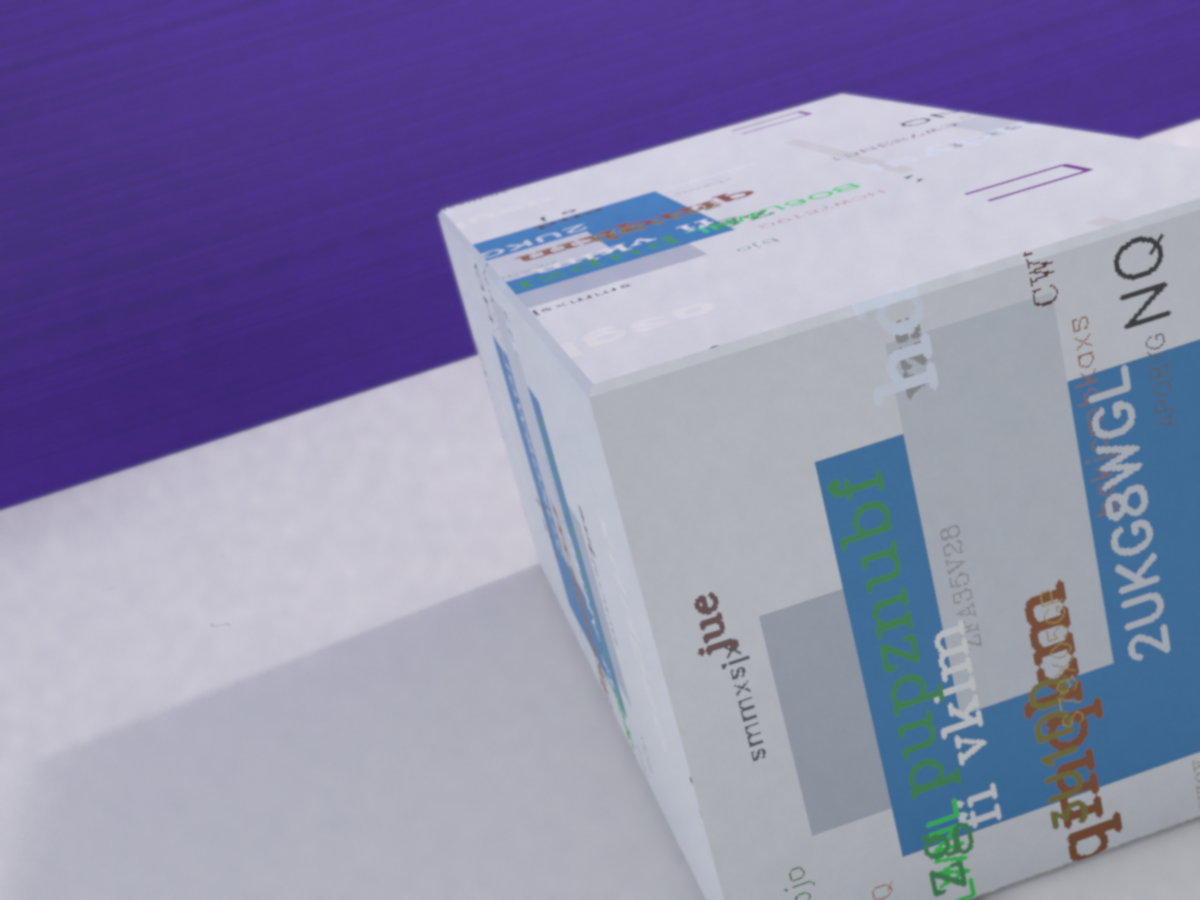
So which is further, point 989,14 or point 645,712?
Point 989,14
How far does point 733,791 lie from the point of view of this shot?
15.0 centimetres
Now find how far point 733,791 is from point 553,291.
6.0 centimetres
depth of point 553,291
17.6 centimetres
